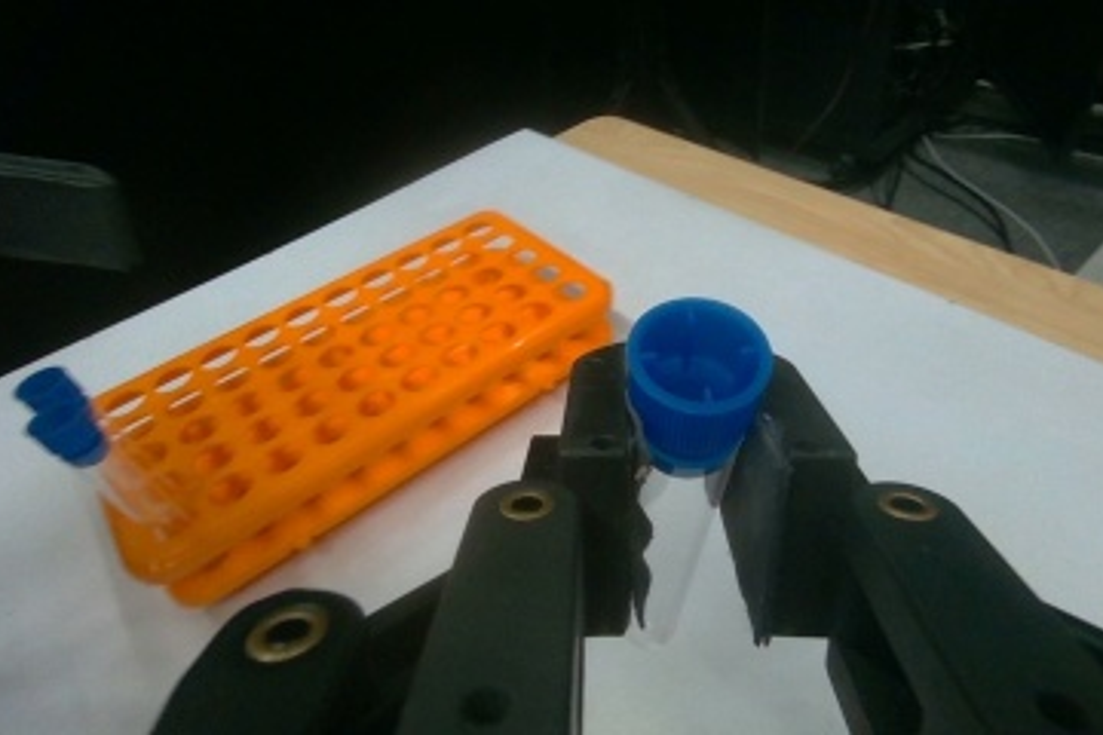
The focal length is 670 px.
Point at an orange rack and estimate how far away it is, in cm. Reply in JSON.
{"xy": [344, 414], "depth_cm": 29.8}
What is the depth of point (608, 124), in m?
0.646
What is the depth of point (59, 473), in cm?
35.4
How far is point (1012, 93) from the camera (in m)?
1.652
